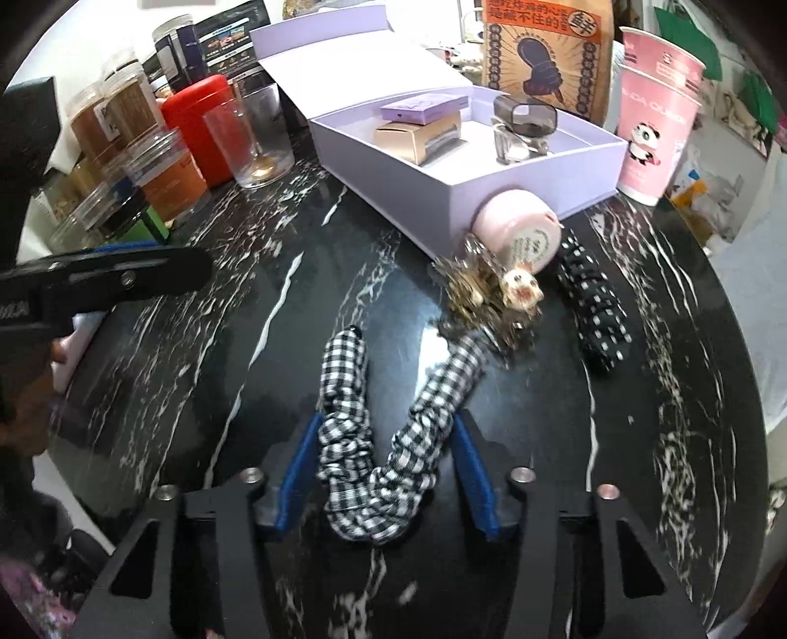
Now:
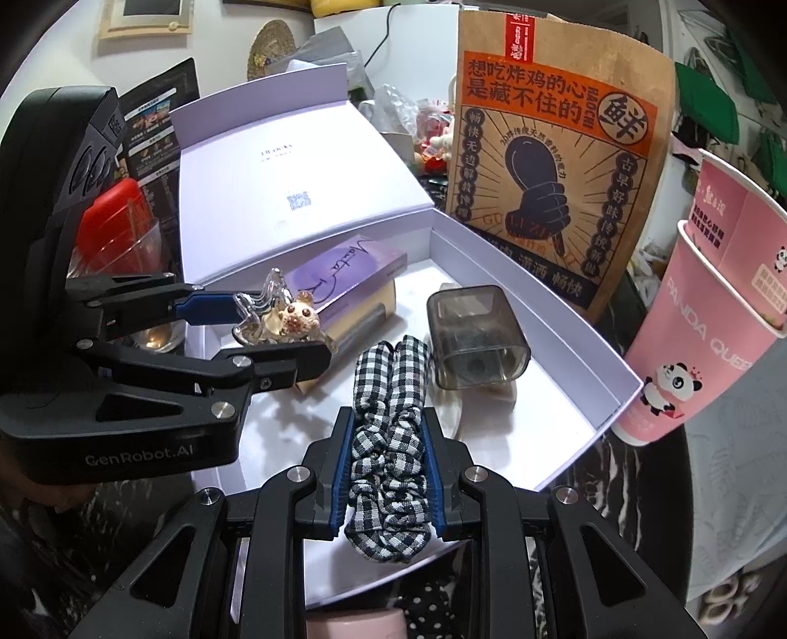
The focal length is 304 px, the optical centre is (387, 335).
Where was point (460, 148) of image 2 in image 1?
[488, 46]
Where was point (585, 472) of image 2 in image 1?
[614, 206]
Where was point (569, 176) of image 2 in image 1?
[557, 56]
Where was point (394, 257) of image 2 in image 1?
[461, 96]
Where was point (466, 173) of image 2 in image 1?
[493, 61]
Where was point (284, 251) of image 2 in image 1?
[380, 99]
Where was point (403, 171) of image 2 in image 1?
[444, 65]
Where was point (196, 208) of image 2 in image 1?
[296, 83]
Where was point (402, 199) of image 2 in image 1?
[451, 79]
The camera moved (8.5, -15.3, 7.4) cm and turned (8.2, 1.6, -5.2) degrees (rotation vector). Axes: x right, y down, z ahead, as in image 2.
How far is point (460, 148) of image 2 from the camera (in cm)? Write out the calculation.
Match in image 1: (488, 46)
Lens distortion: too large to triangulate
Depth by eye ≈ 19.7 cm
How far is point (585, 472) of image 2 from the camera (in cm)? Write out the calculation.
Match in image 1: (614, 206)
Lens distortion: too large to triangulate
Depth by eye ≈ 14.4 cm
